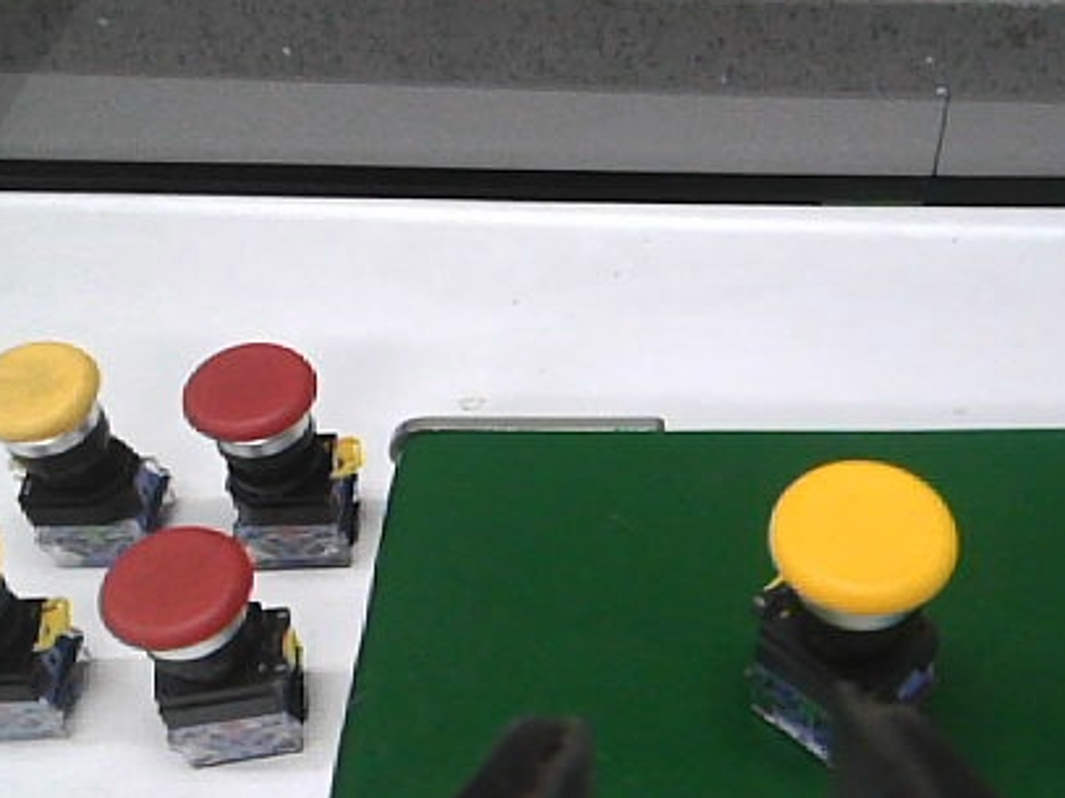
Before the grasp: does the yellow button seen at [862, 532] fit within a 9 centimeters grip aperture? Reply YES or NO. YES
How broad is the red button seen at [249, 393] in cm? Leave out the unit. 3.7
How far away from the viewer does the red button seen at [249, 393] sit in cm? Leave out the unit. 37.3
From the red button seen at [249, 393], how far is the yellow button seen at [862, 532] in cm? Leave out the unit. 19.8
